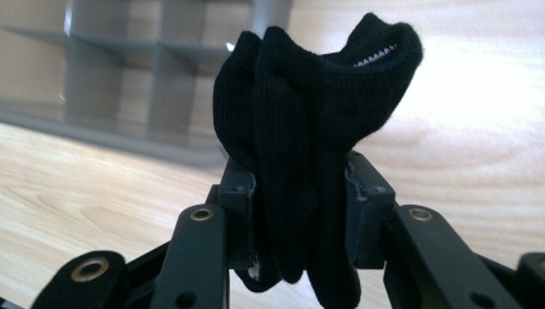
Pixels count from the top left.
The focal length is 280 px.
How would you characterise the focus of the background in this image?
Soft and somewhat blurred.
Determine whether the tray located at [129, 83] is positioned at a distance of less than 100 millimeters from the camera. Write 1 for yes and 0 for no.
0
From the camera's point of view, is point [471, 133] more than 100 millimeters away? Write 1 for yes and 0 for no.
1
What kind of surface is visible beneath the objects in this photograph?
The surface is a pale, light-coloured one with a wood-grain appearance.
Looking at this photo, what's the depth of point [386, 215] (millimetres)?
The z-distance from the camera to point [386, 215] is 72 millimeters.
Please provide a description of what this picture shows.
A black two-jawed gripper holds a folded dark knitted item, which appears to be a sock, above a light wood-grain surface with a grey compartmented tray at the upper left.
